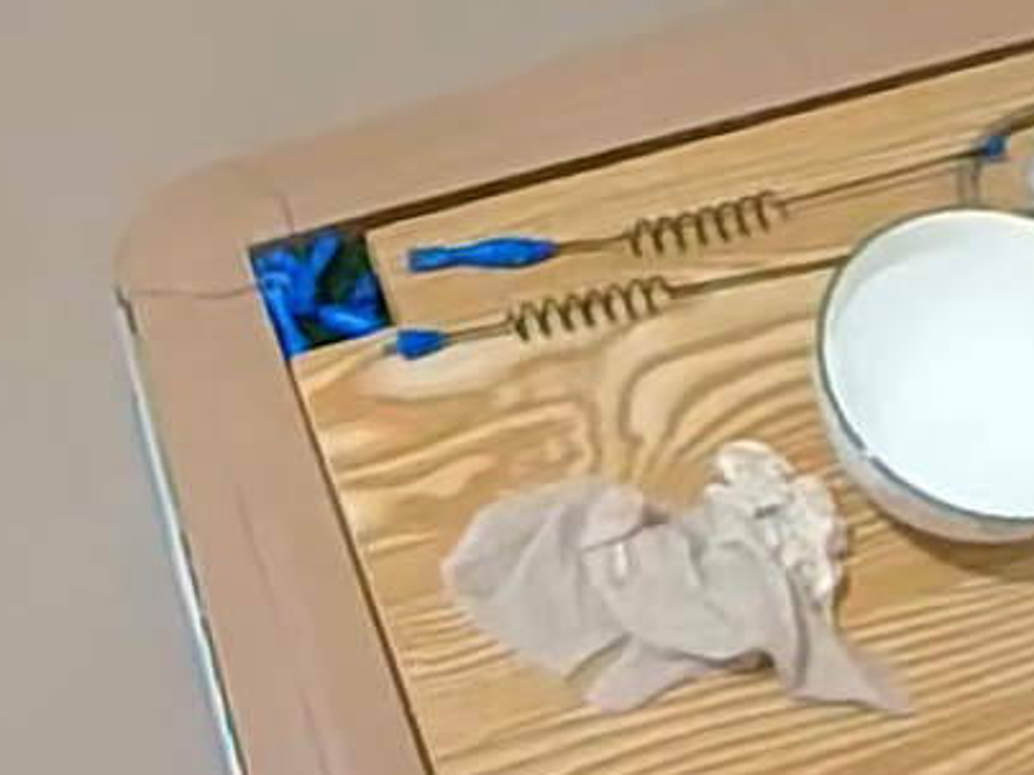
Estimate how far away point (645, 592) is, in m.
0.557
